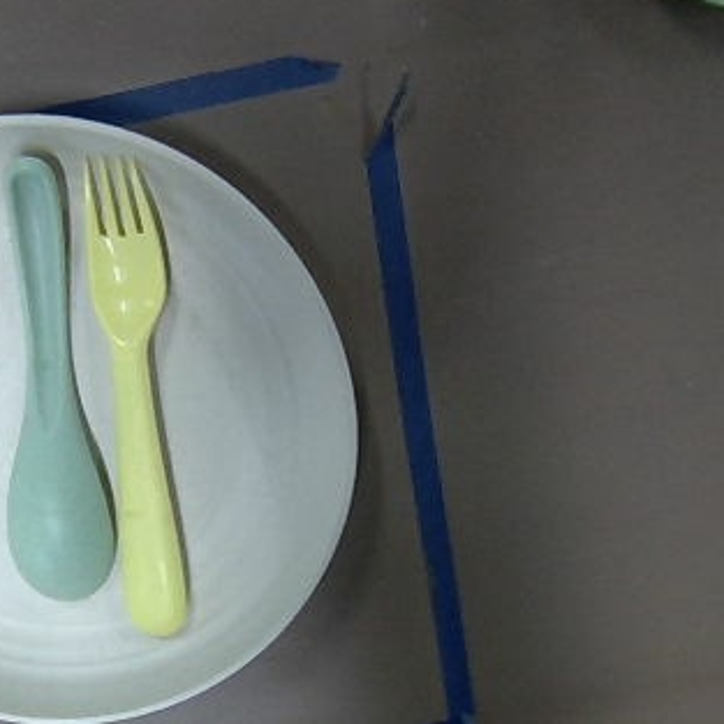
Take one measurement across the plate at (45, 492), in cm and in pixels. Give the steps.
Actual span ~ 20.6 cm
Edge pixels: (45, 116), (45, 722)
Span in pixels = 722 - 116 = 606 px
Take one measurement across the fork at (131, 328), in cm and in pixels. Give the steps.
Actual span ~ 15.9 cm
Edge pixels: (121, 161), (150, 631)
Span in pixels = sqrt((150 - 121)**2 + (631 - 161)**2) = 471 px
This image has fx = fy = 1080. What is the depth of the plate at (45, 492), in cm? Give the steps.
Depth = focal length * actual span / span in pixels = 1080 * 20.6 / 606 = 36.7 cm
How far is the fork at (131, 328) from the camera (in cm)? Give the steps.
Depth = focal length * actual span / span in pixels = 1080 * 15.9 / 471 = 36.5 cm
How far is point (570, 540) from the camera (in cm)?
38.7
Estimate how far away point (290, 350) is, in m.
0.366
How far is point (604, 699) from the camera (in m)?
0.405
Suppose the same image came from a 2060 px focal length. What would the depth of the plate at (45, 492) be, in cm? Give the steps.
Depth = focal length * actual span / span in pixels = 2060 * 20.6 / 606 = 70.0 cm
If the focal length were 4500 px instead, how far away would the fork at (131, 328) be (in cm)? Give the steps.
Depth = focal length * actual span / span in pixels = 4500 * 15.9 / 471 = 151.9 cm
